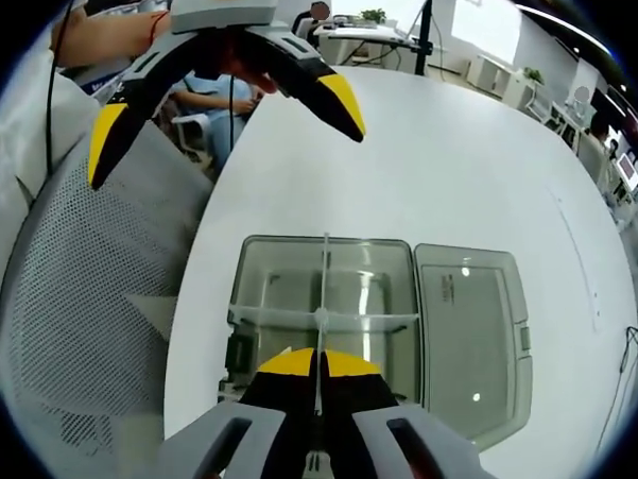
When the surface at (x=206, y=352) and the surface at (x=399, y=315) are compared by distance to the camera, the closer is the surface at (x=399, y=315).
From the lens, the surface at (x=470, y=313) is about thirteen centimetres away.
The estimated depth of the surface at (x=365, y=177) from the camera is twenty-four centimetres.
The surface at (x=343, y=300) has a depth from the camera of seventeen centimetres.
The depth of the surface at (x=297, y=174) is twenty-five centimetres.
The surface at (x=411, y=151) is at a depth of twenty-seven centimetres.
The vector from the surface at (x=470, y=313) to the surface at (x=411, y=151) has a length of twenty-two centimetres.
